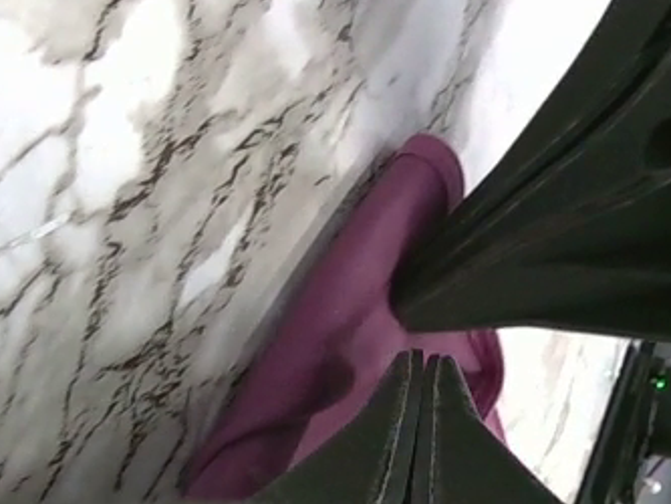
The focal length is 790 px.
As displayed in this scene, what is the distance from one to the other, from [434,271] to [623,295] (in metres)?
0.042

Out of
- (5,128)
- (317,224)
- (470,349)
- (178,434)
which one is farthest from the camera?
(470,349)

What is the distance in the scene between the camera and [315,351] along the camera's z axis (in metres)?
0.154

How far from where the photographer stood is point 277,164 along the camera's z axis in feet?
0.484

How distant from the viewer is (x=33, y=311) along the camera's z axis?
109mm

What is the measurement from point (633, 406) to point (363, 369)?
35.6 centimetres

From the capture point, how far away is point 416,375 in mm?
128

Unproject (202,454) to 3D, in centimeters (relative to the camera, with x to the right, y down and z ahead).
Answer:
(-2.2, 3.5, 13.9)

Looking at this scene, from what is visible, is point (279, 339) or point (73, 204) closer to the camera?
point (73, 204)

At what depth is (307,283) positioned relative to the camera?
0.526 ft

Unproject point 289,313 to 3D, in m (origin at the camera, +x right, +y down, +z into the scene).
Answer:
(-0.009, 0.012, 0.157)

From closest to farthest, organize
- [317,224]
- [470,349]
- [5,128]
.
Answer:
1. [5,128]
2. [317,224]
3. [470,349]

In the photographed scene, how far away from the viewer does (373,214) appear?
0.548 feet

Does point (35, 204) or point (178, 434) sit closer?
point (35, 204)

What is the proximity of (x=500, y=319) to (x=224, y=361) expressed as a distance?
6.5 cm

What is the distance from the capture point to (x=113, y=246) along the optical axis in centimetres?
11.9

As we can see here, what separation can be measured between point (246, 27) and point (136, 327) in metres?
0.052

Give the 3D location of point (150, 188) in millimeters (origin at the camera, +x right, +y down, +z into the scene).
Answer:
(-27, -9, 123)

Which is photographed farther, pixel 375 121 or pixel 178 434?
pixel 375 121

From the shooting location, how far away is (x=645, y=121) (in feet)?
0.413

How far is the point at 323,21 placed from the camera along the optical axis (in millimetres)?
154

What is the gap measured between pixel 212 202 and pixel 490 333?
0.348 ft
